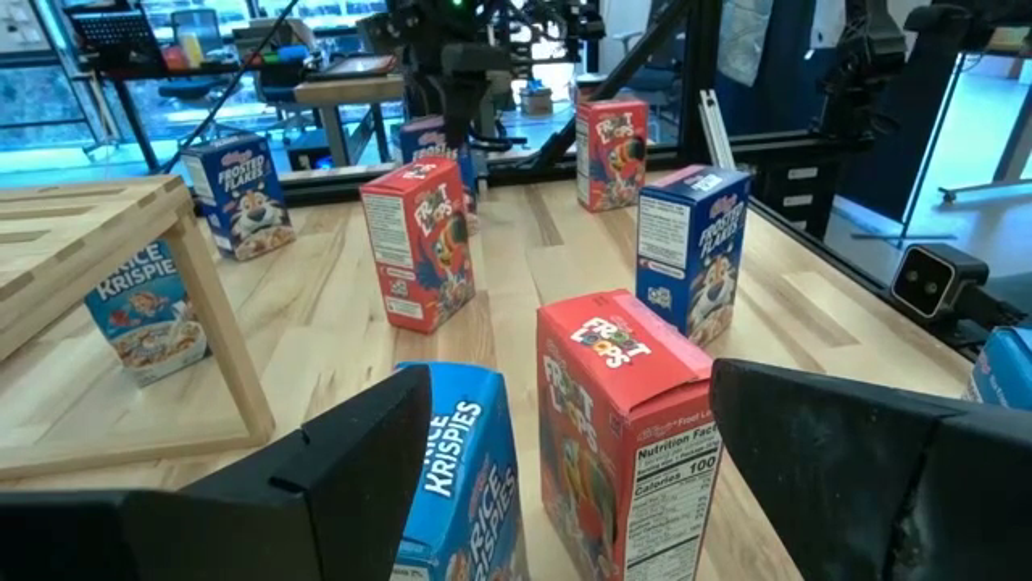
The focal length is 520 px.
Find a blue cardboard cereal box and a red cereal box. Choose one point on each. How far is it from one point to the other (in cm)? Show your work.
Blue cardboard cereal box: pixel (231, 168), depth ~ 56.0 cm
Red cereal box: pixel (610, 120), depth ~ 60.5 cm
Offset across the image ~ 42.2 cm
Depth offset = 60.5 - 56.0 = 4.5 cm
Distance = sqrt(offset across the image**2 + depth offset**2) = sqrt(42.2**2 + 4.5**2) = 42.4 cm
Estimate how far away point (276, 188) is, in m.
0.605
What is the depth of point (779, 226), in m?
0.588
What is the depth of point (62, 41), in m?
3.319
